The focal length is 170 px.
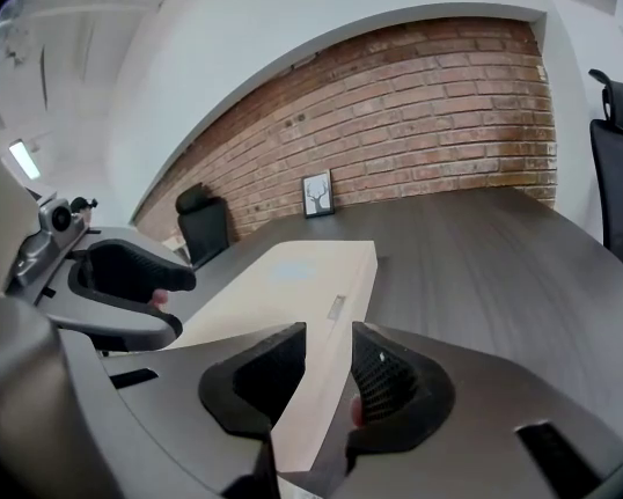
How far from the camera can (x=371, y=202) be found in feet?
2.31

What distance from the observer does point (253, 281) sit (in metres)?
0.30

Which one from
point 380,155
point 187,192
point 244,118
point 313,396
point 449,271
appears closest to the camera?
point 313,396

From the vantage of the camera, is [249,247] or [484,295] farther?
[249,247]

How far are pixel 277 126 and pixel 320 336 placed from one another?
863mm

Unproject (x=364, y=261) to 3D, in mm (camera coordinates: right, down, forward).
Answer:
(80, 18, 257)

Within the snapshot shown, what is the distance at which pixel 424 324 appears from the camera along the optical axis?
18.7 cm

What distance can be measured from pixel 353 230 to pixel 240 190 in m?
0.81

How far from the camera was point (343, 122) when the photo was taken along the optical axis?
58.0 cm

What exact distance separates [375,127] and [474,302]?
0.65 metres

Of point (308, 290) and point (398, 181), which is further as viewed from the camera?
point (398, 181)

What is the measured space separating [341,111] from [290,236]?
1.742 ft

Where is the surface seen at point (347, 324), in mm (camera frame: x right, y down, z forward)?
(38, 81, 178)

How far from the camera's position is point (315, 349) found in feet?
0.51

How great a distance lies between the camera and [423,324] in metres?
0.19

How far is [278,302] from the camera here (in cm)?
23.1

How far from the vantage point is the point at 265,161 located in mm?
824

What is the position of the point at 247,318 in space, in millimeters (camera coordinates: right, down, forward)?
(-81, 87, 208)

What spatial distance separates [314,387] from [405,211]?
21.53 inches

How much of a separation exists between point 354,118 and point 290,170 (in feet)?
1.24

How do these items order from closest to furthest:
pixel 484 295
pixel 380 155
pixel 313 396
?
1. pixel 313 396
2. pixel 484 295
3. pixel 380 155

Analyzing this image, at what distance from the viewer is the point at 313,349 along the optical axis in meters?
0.15

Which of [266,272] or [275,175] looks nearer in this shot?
[266,272]
